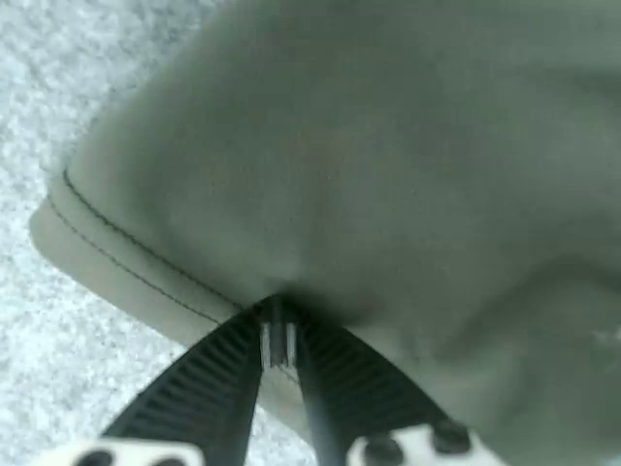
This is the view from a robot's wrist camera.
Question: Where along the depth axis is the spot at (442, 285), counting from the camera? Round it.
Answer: 11 cm

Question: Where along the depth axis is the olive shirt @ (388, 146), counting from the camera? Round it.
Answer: 10 cm

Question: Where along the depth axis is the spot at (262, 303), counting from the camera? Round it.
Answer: 12 cm

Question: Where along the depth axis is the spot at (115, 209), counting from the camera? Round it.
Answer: 11 cm

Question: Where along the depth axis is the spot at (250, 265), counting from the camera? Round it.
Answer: 11 cm

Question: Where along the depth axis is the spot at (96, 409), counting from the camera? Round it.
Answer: 14 cm

